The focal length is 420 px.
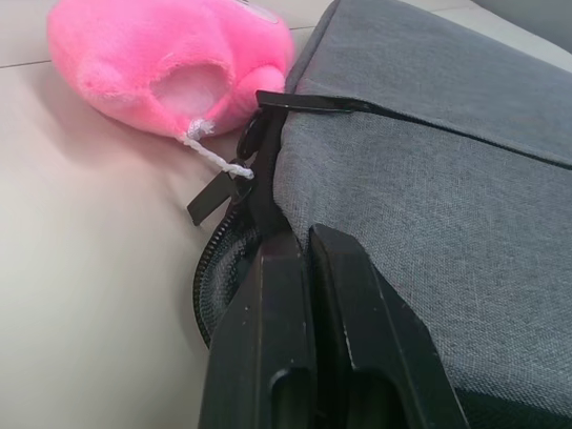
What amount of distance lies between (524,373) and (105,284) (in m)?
0.109

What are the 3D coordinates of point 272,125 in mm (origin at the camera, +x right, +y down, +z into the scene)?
(-4, -29, 134)

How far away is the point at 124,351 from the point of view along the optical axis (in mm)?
109

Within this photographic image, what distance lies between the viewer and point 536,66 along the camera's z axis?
0.229 meters

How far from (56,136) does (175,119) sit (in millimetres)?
50

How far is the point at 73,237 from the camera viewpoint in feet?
0.425

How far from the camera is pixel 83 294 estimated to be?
11.7 centimetres

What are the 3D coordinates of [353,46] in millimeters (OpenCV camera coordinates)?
(31, -76, 187)

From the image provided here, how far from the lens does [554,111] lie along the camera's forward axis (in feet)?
0.628

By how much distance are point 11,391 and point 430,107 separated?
0.160 meters

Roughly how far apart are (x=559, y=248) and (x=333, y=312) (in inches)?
3.44

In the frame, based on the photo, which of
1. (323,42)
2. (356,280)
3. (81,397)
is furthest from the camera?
(323,42)

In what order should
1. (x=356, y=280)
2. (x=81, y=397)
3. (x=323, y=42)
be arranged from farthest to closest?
(x=323, y=42) > (x=81, y=397) > (x=356, y=280)

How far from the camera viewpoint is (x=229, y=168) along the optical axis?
0.122 metres

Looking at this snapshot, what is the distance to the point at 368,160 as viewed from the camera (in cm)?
12.5

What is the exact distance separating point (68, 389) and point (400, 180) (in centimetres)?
10.3

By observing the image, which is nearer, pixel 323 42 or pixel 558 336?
pixel 558 336

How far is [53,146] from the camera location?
0.502ft

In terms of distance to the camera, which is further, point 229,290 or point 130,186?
point 130,186

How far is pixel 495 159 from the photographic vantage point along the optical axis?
0.142 meters

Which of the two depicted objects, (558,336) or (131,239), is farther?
(131,239)

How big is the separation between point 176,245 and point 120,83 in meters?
0.057

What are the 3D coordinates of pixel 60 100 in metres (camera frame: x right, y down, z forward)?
(-0.098, -0.050, 0.173)
